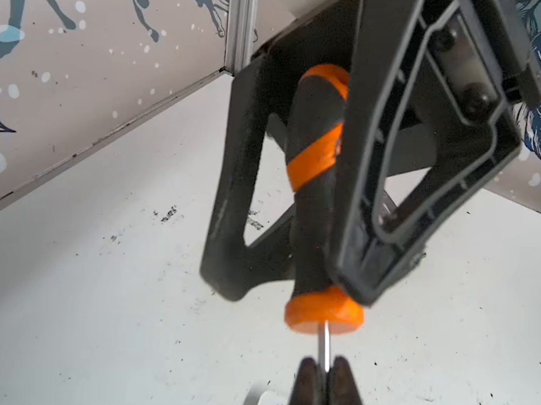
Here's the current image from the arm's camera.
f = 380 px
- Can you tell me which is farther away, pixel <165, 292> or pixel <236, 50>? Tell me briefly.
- pixel <236, 50>
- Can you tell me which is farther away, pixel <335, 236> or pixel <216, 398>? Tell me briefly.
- pixel <216, 398>
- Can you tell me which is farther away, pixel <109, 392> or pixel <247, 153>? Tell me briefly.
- pixel <109, 392>
